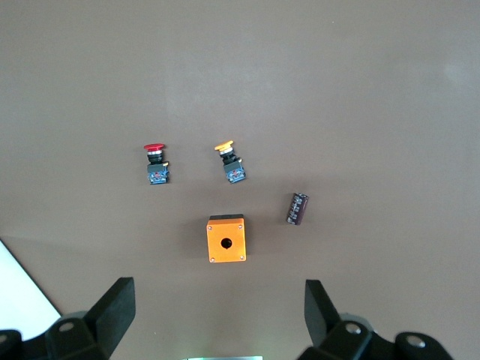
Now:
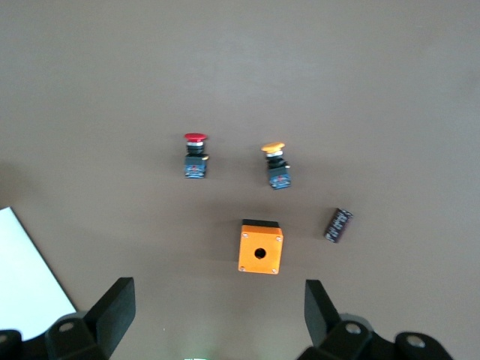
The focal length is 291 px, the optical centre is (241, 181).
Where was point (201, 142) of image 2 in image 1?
[160, 151]
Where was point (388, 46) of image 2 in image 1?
[310, 43]
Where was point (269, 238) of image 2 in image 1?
[232, 227]
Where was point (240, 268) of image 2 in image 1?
[211, 260]
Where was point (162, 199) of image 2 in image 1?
[133, 207]
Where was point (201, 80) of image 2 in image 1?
[152, 96]
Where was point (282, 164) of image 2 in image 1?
[234, 159]
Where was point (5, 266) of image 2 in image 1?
out of view
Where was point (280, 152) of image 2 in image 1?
[231, 148]
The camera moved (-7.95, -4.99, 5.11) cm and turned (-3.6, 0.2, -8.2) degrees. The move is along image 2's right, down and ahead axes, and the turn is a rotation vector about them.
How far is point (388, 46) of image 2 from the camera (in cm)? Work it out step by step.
Same point in image 1: (310, 43)
Lens distortion: small
Corrected for the turn = (310, 43) rotated by (3.6, -0.2, 8.2) degrees = (332, 32)
Parallax in x = 332 - 388 = -56 px
Pixels from centre = 332 - 241 = 91 px
Depth = (focal length * move right - pixels from centre * move ahead) / parallax = (291 * (-7.95) - 91 * 5.11) / (-56) = (-2313.45 - 465.01) / (-56) = -2778.46 / (-56) = 49.6 cm
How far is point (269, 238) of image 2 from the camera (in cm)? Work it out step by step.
Same point in image 1: (232, 227)
Lens distortion: small
Corrected for the turn = (232, 227) rotated by (3.6, -0.2, 8.2) degrees = (226, 207)
Parallax in x = 226 - 269 = -43 px
Pixels from centre = 226 - 241 = -15 px
Depth = (focal length * move right - pixels from centre * move ahead) / parallax = (291 * (-7.95) - (-15) * 5.11) / (-43) = (-2313.45 - (-76.65)) / (-43) = -2236.8 / (-43) = 52.0 cm
